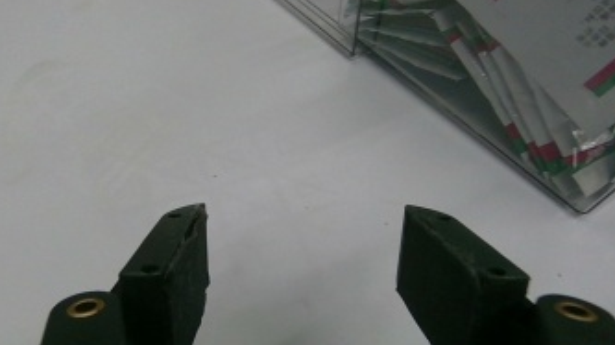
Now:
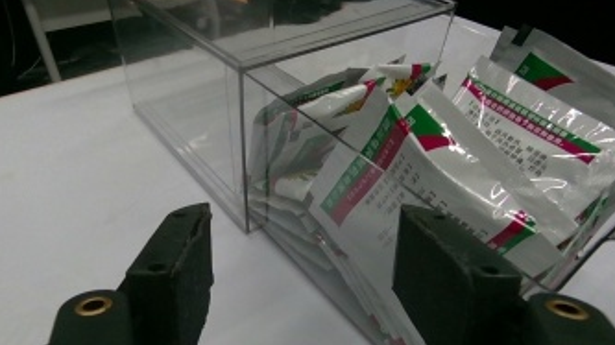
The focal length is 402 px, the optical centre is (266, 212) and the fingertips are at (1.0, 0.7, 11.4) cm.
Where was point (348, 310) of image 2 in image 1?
[477, 125]
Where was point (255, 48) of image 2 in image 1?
out of view
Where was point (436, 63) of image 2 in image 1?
out of view
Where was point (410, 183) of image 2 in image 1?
out of view
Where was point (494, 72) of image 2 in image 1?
out of view
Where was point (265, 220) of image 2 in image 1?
[374, 40]
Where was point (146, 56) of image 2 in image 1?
out of view
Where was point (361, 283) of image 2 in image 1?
[506, 82]
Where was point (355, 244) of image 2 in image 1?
[510, 22]
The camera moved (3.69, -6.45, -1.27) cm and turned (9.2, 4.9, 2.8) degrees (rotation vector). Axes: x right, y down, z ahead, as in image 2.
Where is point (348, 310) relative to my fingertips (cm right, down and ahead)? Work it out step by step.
Match in image 1: (477, 125)
Lens distortion: small
Without the rotation = (477, 125) rotated by (-9.2, -4.9, -2.8) degrees = (428, 184)
Shift in y = 184 − 310 = -126 px
Pixels from centre = 184 − 212 = -28 px
Depth = (focal length × move down − pixels from centre × move ahead) / shift = (402 × (-6.45) − (-28) × (-1.27)) / (-126) = (-2592.9 − 35.56) / (-126) = -2628.46 / (-126) = 20.9 cm
Right of the camera = (x − centre x) × depth / focal length = (348 − 266) × 20.9 / 402 = 4.3 cm
Down from the camera = (y − centre y) × depth / focal length = (310 − 212) × 20.9 / 402 = 5.1 cm
From the fingertips = (right, down, depth) − fingertips = (4.3, 5.1, 20.9) − (1.0, 0.7, 11.4) = (3.3, 4.4, 9.5) cm
Between the fingers? no
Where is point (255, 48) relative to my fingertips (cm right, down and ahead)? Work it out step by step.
Match in image 1: out of view, so can't triangulate
Depth by eye ≈ 18.9 cm
Right of the camera = (x − centre x) × depth / focal length = (255 − 266) × 18.9 / 402 = -0.5 cm
Down from the camera = (y − centre y) × depth / focal length = (48 − 212) × 18.9 / 402 = -7.7 cm
From the fingertips = (right, down, depth) − fingertips = (-0.5, -7.7, 18.9) − (1.0, 0.7, 11.4) = (-1.5, -8.4, 7.5) cm
Between the fingers? no
